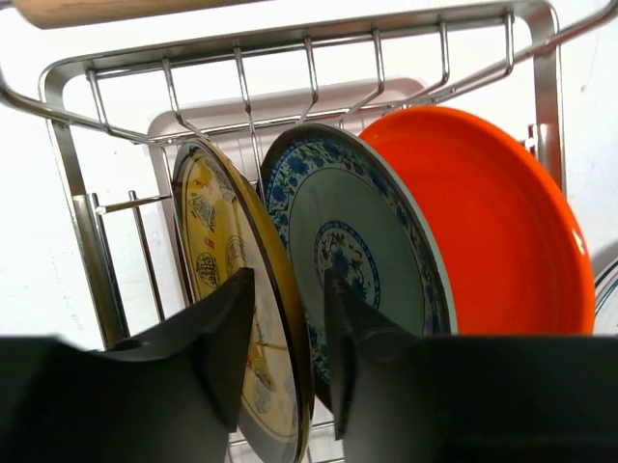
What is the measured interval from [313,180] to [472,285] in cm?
8.8

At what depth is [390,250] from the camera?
15.2 cm

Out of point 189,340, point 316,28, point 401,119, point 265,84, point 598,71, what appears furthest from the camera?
point 598,71

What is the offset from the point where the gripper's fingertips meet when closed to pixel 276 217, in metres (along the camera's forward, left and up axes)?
(0.076, 0.010, 0.027)

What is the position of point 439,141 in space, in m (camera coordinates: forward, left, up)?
(0.160, -0.058, 0.040)

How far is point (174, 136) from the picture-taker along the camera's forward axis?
0.22 metres

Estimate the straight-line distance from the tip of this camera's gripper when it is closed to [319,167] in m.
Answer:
0.06

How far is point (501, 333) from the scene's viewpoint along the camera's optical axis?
0.16 meters

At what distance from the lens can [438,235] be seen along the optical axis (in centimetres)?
17.4

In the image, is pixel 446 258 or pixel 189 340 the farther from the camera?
pixel 446 258

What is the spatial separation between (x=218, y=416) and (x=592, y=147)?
13.17 inches

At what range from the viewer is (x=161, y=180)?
10.39 inches

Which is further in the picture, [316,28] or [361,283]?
[361,283]

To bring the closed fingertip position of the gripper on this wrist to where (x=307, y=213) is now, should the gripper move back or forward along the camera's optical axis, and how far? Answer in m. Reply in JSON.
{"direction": "forward", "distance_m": 0.055}

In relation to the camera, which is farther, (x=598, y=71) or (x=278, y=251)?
(x=598, y=71)

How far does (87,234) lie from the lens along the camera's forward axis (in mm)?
127

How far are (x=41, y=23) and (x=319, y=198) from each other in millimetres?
129

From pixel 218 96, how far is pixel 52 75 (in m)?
0.15

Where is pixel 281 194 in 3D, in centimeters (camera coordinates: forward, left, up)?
(21.5, 1.1, 2.3)

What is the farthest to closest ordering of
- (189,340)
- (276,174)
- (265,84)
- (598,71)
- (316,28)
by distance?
(598,71), (265,84), (276,174), (316,28), (189,340)

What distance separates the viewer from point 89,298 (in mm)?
272

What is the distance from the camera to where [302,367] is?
13.2cm

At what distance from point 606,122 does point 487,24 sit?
0.760 ft

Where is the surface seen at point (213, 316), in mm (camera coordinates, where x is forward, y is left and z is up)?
(103, 24, -22)

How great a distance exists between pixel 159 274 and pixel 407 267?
0.639ft

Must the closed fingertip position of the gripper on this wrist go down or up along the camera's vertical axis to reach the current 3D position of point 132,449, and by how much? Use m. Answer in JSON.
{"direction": "down", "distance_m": 0.020}

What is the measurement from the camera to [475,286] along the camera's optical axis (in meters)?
0.16
